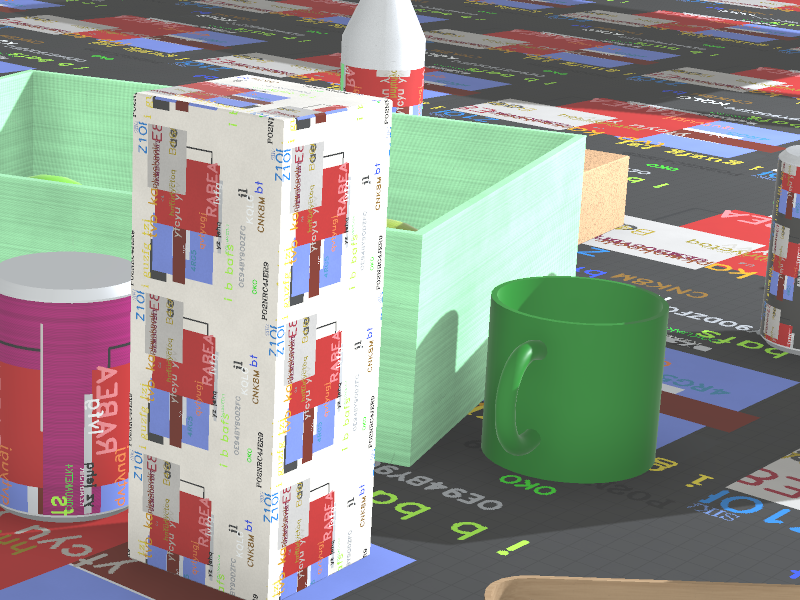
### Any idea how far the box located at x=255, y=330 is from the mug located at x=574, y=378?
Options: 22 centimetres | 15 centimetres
22 centimetres

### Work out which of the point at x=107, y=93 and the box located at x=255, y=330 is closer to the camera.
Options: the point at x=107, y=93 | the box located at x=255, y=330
the box located at x=255, y=330

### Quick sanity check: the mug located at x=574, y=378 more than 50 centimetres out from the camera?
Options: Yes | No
Yes

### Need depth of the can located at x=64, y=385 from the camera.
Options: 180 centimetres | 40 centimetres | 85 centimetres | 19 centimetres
85 centimetres

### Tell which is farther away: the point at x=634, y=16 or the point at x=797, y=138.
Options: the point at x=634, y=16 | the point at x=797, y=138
the point at x=634, y=16

